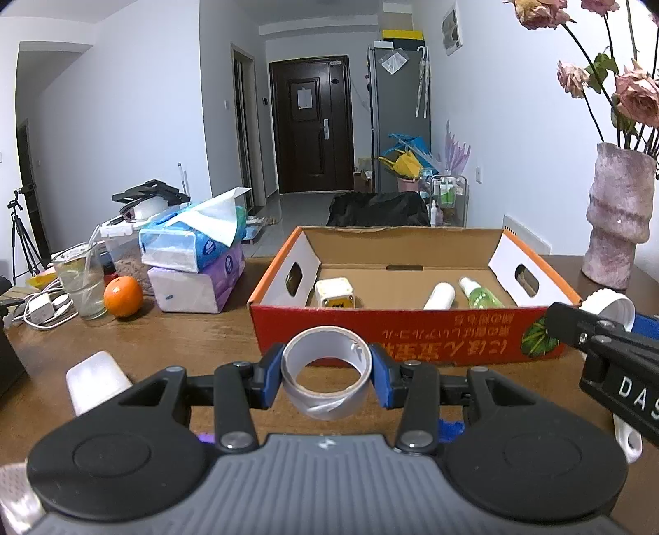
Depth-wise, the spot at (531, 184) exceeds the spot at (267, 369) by 36 inches.
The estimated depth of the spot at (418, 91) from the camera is 95 inches.
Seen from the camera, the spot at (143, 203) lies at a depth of 16 inches.
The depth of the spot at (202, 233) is 14 inches.
